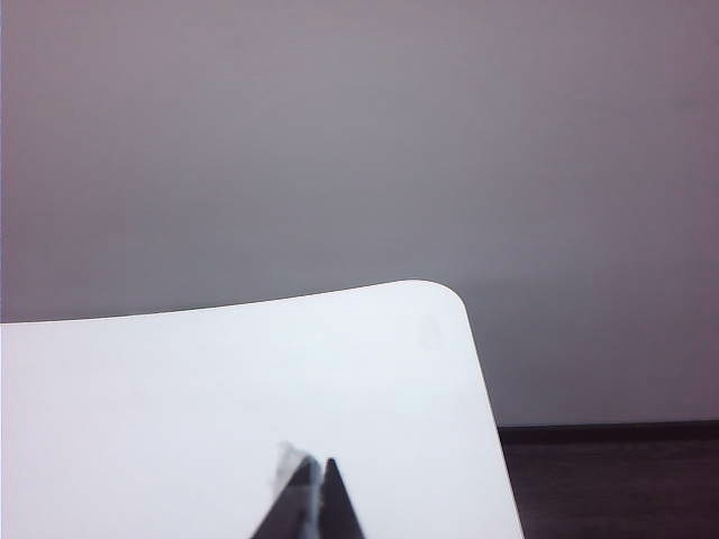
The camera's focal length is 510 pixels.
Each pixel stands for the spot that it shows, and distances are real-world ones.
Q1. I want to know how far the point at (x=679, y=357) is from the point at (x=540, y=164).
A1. 525 millimetres.

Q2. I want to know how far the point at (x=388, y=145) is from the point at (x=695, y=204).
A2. 489 millimetres.

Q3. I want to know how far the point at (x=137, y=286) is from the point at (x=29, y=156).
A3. 265 millimetres.

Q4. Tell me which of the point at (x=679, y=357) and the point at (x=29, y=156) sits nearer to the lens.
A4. The point at (x=29, y=156).

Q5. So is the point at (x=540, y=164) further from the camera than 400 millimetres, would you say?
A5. Yes.

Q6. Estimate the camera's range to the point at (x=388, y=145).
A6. 751 millimetres.

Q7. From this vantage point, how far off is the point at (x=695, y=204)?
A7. 797 millimetres.

